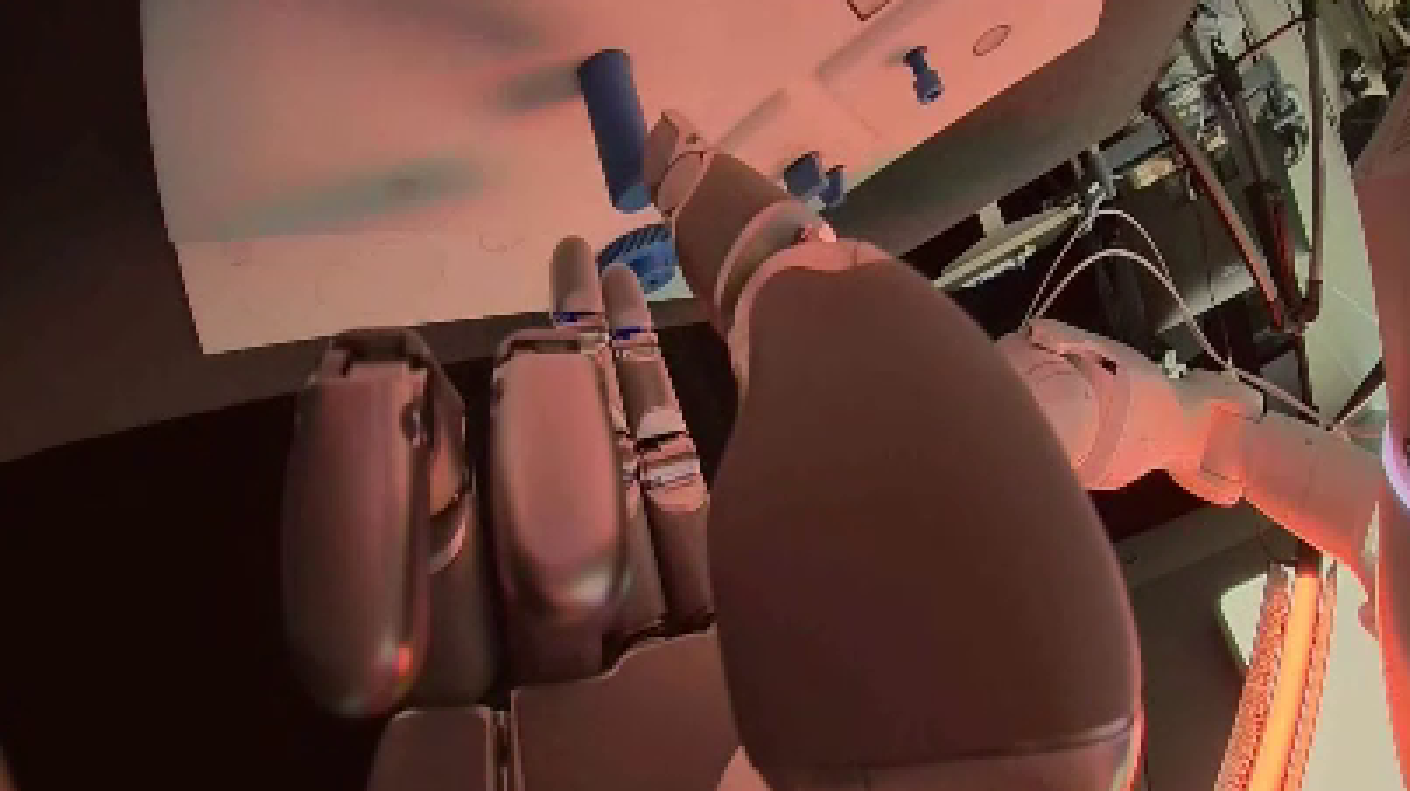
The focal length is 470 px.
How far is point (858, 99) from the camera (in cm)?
22.1
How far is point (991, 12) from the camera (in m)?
0.182
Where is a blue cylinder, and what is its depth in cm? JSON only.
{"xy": [607, 75], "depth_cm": 12.5}
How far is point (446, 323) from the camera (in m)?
0.261
